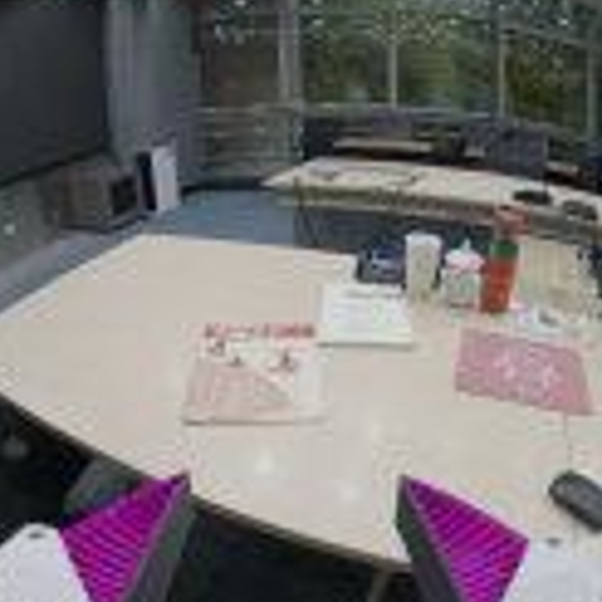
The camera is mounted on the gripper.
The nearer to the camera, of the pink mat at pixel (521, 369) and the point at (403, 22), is the pink mat at pixel (521, 369).
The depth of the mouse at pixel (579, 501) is forty-one centimetres.
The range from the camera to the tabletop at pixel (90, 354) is seventy-nine centimetres.
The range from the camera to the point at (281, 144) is five hundred thirty centimetres.
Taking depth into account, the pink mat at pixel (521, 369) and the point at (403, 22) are five hundred fifteen centimetres apart.
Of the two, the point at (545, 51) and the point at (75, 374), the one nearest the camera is the point at (75, 374).
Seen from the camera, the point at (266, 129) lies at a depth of five hundred twenty-six centimetres.
